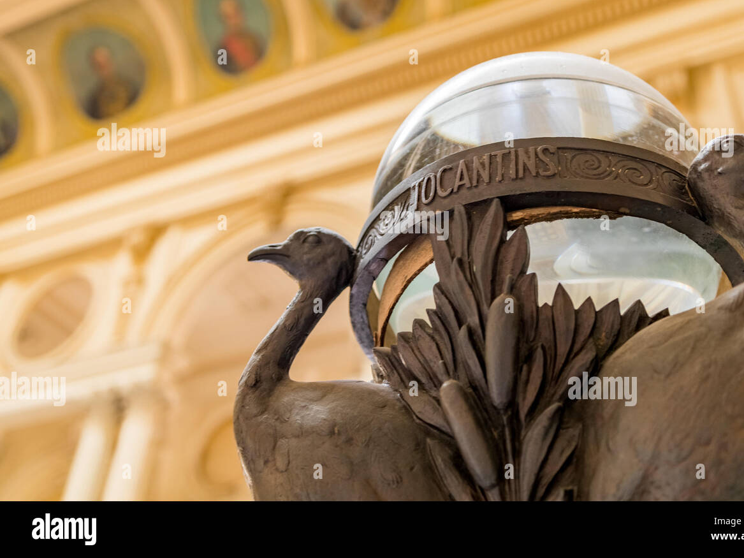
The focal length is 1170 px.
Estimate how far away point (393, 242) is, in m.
1.091
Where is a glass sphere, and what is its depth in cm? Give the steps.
Location: (560, 114)
Edge pixels: (438, 87), (714, 293)
Size in pixels = sqrt((714 - 438)^2 + (293 - 87)^2) = 344 px
Actual size: about 33.7 cm
Distance = focal length * actual size / size in pixels = 1170 * 33.7 / 344 = 114.6 cm
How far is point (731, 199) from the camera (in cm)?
103.0
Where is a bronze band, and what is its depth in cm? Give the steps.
Location: (536, 190)
Edge pixels: (364, 226), (685, 180)
Size in pixels = sqrt((685 - 364)^2 + (226 - 180)^2) = 324 px
Actual size: about 29.4 cm
Distance = focal length * actual size / size in pixels = 1170 * 29.4 / 324 = 106.2 cm
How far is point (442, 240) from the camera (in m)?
1.046
